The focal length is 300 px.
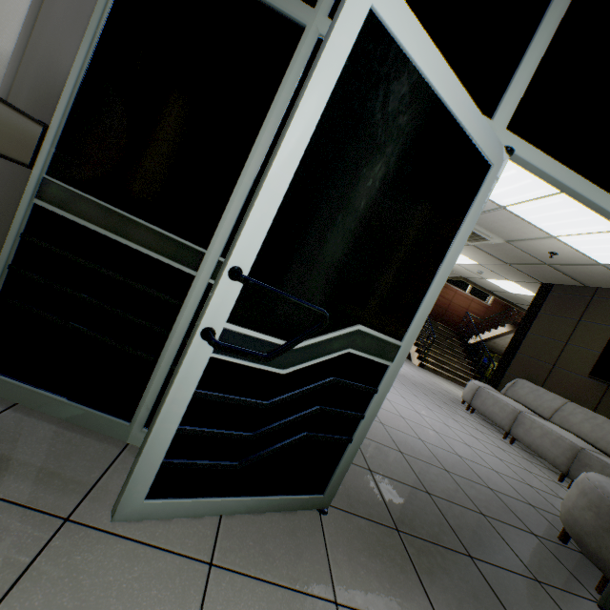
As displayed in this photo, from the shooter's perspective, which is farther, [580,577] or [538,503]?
[538,503]

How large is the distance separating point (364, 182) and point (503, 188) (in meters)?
4.04

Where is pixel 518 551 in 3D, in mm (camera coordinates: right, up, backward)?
(1458, -1679, -2078)

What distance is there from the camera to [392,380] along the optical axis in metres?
1.53

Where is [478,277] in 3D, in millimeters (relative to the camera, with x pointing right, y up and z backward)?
(5226, 816, -9164)

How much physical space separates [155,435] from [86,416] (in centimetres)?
62

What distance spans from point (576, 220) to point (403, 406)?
11.2 feet

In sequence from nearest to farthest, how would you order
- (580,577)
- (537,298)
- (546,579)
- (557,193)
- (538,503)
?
(546,579)
(580,577)
(538,503)
(557,193)
(537,298)

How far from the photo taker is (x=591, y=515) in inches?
87.4

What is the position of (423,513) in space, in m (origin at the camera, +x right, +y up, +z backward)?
(0.77, -1.36, -1.99)

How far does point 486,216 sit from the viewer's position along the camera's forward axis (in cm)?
515

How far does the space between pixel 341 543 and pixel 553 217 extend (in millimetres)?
4930

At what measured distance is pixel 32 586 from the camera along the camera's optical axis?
810 millimetres

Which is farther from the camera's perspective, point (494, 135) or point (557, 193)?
point (557, 193)

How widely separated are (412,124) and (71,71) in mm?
1344

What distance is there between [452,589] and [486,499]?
147 centimetres

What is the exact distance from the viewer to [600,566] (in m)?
2.04

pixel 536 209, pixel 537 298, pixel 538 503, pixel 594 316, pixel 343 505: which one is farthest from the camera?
pixel 537 298

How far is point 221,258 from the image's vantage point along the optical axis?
1369 millimetres

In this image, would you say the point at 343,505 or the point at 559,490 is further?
the point at 559,490

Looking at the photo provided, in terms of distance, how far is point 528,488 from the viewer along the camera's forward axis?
3.43 meters

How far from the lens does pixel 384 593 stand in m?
1.28

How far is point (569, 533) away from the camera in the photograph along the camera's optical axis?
7.70 feet
